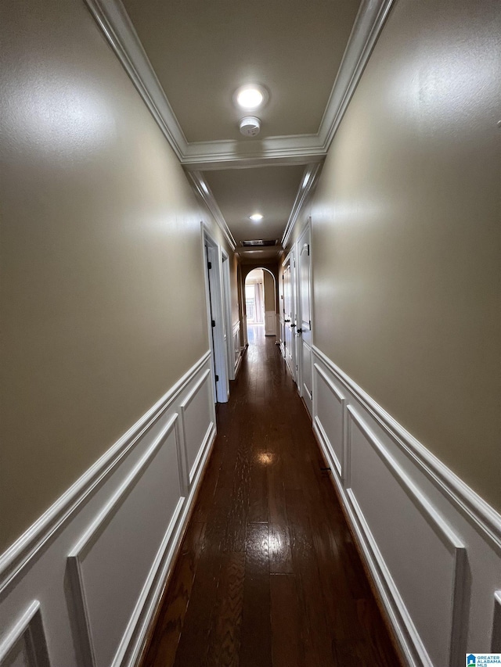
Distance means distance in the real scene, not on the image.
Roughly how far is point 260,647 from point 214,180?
2973 millimetres

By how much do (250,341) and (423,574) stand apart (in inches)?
294

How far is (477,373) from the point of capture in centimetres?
60

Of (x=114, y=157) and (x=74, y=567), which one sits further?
(x=114, y=157)

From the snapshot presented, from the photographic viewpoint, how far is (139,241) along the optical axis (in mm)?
1165

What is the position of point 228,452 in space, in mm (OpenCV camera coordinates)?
(-197, 1051, 2320)

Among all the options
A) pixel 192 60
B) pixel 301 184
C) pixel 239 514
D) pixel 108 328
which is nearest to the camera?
pixel 108 328

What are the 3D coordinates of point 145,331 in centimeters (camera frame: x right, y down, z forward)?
(-47, -1, 119)

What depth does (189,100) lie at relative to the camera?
4.66 feet

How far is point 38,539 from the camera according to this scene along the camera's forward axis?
1.93ft

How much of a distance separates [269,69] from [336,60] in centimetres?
31

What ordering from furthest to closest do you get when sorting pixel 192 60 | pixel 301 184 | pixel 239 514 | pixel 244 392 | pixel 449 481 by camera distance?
pixel 244 392, pixel 301 184, pixel 239 514, pixel 192 60, pixel 449 481

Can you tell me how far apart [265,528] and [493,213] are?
175 centimetres

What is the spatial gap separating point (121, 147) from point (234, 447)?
2259mm

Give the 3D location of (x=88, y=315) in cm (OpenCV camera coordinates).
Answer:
(-49, -5, 80)

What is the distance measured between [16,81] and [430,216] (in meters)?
1.07

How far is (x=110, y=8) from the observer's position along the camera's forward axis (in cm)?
92

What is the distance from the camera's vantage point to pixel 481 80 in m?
0.56

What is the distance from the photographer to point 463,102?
0.61m

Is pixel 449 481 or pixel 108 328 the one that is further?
pixel 108 328

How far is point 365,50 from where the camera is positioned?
1076 millimetres

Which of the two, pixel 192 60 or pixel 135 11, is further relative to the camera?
pixel 192 60

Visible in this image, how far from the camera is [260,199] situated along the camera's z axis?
2910 mm
